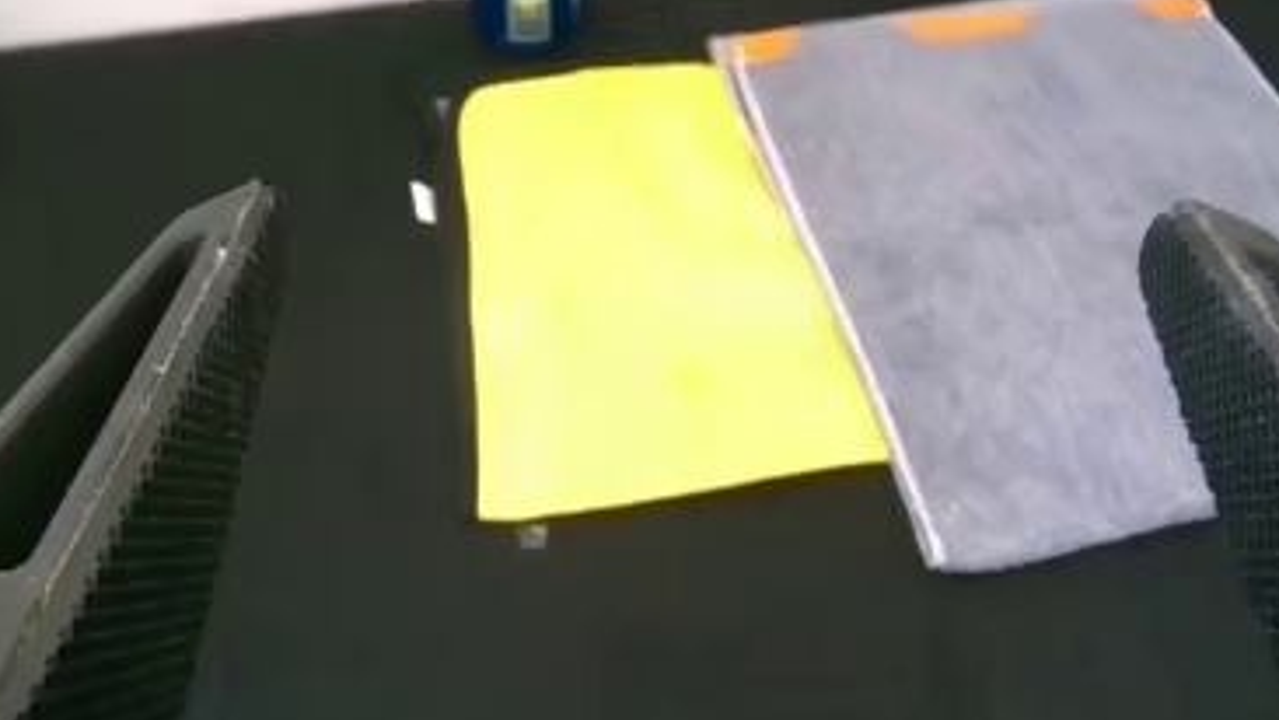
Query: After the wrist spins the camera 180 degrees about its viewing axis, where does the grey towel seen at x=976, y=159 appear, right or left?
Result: left
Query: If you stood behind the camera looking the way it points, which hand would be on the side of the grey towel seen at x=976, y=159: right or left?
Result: right
